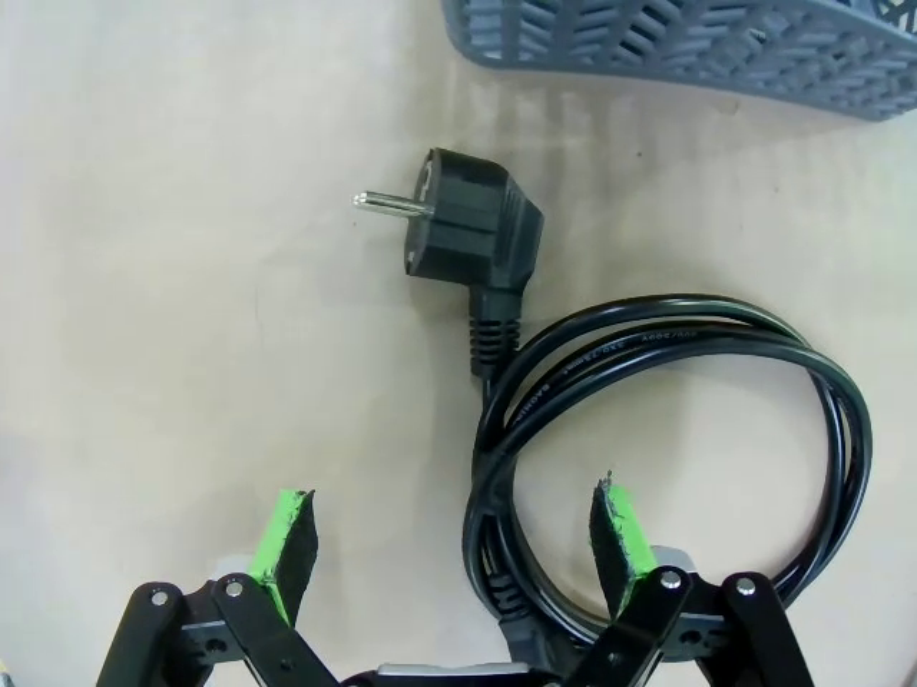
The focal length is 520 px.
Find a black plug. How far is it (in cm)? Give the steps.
Location: (473, 236)
Edges: (437, 279), (537, 209)
Apparent span = √((537 − 437)² + (279 − 209)²) = 122 px
Real span ≈ 3.5 cm
Depth = focal length × real span ÷ apparent span = 520 × 3.5 ÷ 122 = 14.9 cm
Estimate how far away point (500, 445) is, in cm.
15.5
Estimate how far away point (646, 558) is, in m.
0.11
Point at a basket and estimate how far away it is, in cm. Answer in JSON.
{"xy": [820, 53], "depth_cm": 11.0}
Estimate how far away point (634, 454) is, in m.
0.17
